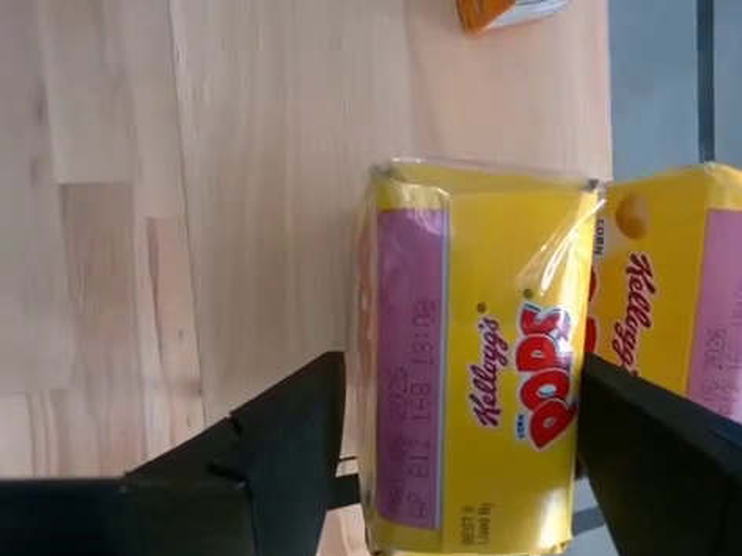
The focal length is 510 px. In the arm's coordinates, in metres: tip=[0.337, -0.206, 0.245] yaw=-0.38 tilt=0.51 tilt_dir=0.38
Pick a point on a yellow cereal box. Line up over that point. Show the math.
Yellow cereal box: at (477, 234)
Where the gripper would land: (460, 369)
Gap right in the image ≈ -0.008 m (measured in the arm's xy plane; from this camera angle, the point appears right of the landing spot)
Gap up in the image ≈ 0.027 m
Image right, in the arm's axes = (cos(yaw), sin(yaw)) = (cos(-0.38), sin(-0.38)) = (0.929, -0.371)
Image up, in the arm's axes = (-sin(yaw), cos(yaw)) = (0.371, 0.929)
Move = gap right × image right + gap up × image up = -0.008 × (0.929, -0.371) + 0.027 × (0.371, 0.929) = (0.003, 0.028) m
Goal = tip + move = (0.337, -0.206) + (0.003, 0.028) = (0.340, -0.178) m
Distance to move = √(0.003² + 0.028²) = 0.028 m
Lined up to begin with (within 0.02 m)? 0.028 ≥ 0.02, so no
